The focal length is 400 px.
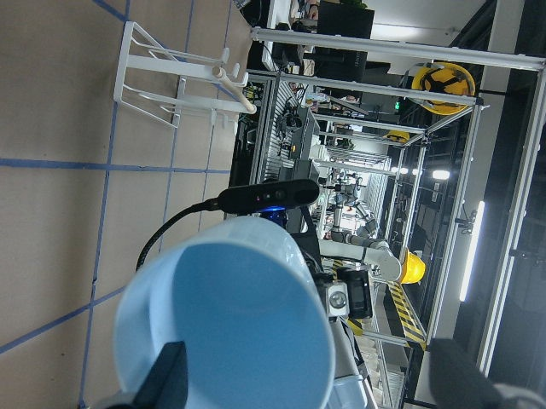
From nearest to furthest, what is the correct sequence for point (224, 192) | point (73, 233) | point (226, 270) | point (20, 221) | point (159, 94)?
1. point (226, 270)
2. point (224, 192)
3. point (20, 221)
4. point (73, 233)
5. point (159, 94)

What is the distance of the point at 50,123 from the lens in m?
0.510

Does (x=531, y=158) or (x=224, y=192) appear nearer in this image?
(x=224, y=192)

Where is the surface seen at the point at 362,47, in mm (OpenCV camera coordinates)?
(274, -503, 1250)

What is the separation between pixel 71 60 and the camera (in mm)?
526

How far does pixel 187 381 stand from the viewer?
0.147 m

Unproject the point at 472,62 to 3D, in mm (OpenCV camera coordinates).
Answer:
(598, -437, 1201)

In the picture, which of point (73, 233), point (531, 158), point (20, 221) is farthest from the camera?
point (531, 158)

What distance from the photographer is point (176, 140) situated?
0.884 meters

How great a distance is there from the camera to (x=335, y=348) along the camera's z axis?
0.405m

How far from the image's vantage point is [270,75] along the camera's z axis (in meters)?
1.858

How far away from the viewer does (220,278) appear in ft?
0.664

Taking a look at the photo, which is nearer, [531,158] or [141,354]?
[141,354]

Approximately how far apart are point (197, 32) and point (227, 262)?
81.8 centimetres

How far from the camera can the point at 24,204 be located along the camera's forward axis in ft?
1.613

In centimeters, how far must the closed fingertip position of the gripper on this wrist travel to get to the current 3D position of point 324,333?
1.1

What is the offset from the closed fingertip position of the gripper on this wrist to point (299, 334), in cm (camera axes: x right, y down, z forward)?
(-0.2, 0.2, 2.2)

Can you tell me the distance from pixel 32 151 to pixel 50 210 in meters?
0.089

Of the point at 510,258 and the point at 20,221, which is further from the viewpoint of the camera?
the point at 510,258

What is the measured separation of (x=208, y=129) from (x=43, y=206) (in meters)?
0.598

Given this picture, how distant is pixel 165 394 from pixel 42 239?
501mm

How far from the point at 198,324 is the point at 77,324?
21.91 inches

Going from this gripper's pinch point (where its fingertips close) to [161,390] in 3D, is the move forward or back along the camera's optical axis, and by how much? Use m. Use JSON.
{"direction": "back", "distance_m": 0.045}

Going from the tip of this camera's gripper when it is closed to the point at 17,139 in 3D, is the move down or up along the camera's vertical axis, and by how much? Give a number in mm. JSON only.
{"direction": "up", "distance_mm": 136}

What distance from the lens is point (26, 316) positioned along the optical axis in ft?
1.733

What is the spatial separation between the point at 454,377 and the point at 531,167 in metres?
1.285

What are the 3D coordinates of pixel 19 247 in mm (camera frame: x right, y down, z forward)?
(-323, 52, 497)
